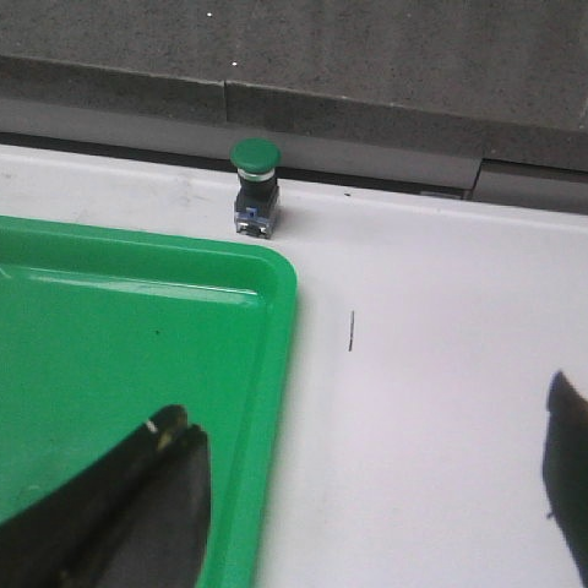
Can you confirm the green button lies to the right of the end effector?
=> no
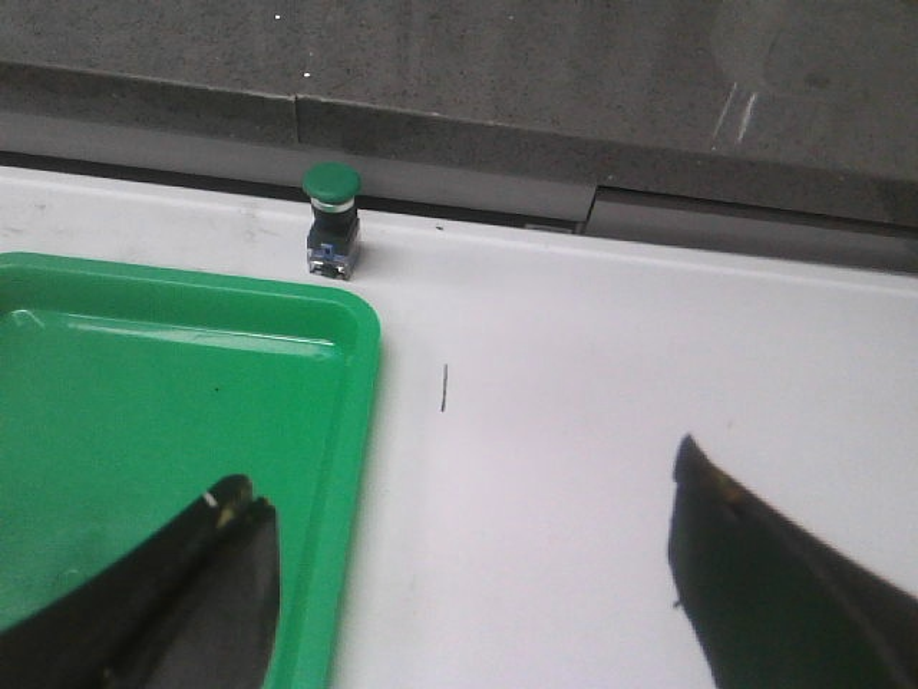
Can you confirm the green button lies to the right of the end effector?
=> no
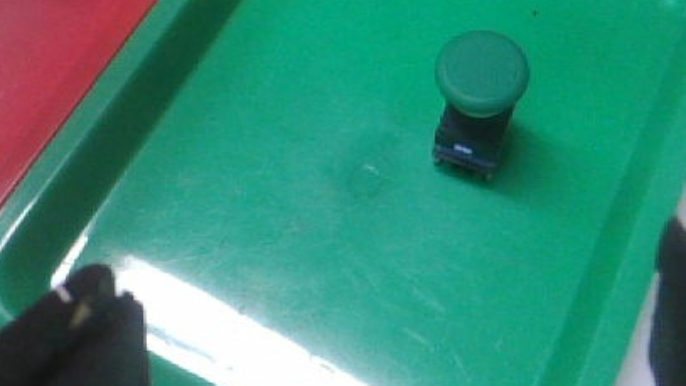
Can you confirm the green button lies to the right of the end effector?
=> yes
